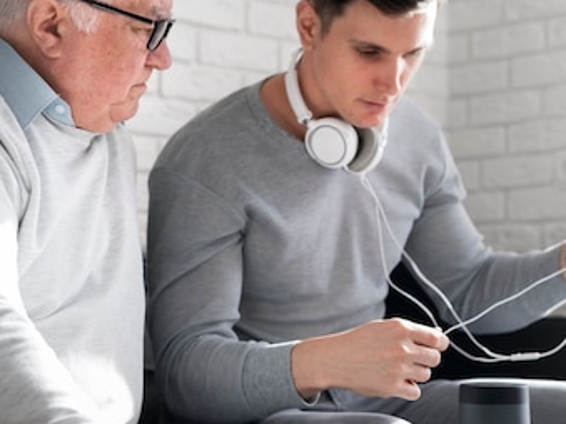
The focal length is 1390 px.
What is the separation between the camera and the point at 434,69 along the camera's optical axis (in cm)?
359

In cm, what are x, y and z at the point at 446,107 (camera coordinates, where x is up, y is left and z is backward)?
(27, -43, -362)

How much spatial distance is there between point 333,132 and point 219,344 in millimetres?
399

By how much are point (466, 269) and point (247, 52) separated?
89 cm

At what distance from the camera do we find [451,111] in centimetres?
362

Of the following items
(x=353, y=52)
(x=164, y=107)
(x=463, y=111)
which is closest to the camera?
(x=353, y=52)

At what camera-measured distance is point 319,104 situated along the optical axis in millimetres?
2222

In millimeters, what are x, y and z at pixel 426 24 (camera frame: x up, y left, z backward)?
(288, -220, -2137)

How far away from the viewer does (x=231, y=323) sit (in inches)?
82.3

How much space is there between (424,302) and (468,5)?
1.20 metres

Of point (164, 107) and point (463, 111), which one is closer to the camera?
point (164, 107)

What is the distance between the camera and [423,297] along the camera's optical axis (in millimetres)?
2645

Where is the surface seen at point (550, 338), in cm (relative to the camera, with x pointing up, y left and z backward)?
(-25, -53, -274)

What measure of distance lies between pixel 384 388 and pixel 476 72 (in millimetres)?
1964

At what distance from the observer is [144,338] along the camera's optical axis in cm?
214

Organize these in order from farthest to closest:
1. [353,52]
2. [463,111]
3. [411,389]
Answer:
1. [463,111]
2. [353,52]
3. [411,389]

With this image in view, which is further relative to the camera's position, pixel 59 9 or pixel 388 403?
pixel 388 403

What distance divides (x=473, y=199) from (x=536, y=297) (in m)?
1.13

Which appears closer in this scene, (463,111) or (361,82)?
(361,82)

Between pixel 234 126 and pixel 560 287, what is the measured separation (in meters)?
0.64

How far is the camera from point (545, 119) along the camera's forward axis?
3415 millimetres

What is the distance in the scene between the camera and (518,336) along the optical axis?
277cm

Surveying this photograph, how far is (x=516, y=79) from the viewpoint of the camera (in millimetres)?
3485
